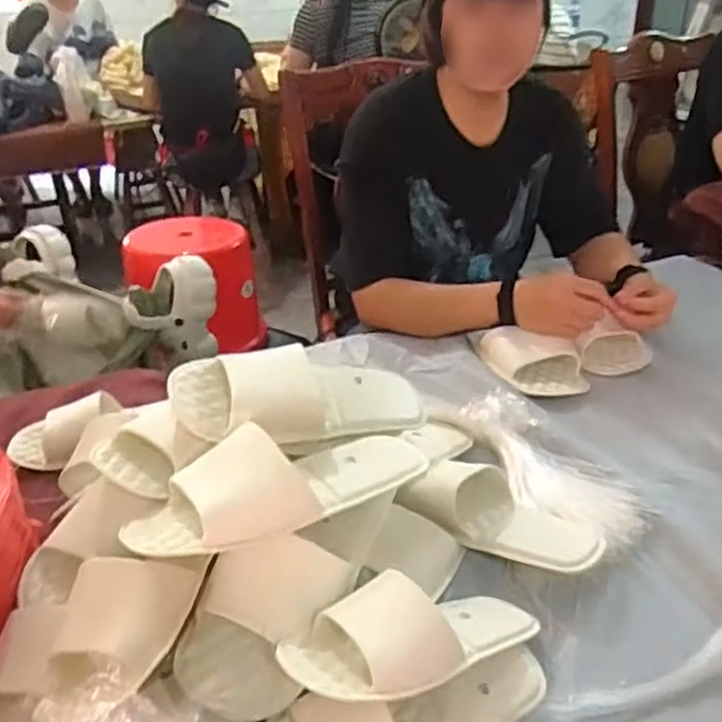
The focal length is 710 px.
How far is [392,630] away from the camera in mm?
514

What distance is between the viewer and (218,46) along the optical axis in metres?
2.09

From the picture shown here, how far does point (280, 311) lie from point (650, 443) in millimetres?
1522

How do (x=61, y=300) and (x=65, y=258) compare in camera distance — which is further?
(x=65, y=258)

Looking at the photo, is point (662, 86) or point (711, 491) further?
point (662, 86)

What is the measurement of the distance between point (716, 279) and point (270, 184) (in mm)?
1875

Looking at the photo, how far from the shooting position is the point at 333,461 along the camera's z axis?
0.65m

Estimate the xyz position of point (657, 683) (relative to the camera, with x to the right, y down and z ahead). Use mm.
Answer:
(232, 252, 553)

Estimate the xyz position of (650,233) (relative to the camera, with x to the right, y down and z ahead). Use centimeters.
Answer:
(65.7, -29.0, 160.6)

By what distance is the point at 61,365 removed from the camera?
123.2 cm

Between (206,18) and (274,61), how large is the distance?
59.3 centimetres

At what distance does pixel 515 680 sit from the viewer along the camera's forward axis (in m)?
0.55

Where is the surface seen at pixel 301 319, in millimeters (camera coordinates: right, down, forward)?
(-180, -125, 2136)

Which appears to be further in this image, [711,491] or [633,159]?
[633,159]

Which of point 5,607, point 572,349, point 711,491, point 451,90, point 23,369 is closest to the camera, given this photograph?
point 5,607

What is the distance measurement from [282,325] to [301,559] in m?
1.58

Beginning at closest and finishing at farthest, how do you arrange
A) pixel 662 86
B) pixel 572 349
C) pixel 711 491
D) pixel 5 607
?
1. pixel 5 607
2. pixel 711 491
3. pixel 572 349
4. pixel 662 86

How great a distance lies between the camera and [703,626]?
1.925ft

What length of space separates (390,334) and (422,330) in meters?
0.05

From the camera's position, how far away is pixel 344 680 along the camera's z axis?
0.50 m

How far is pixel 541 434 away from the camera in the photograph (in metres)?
0.80

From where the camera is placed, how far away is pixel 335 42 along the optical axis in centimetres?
214.7

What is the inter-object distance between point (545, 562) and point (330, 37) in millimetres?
1917
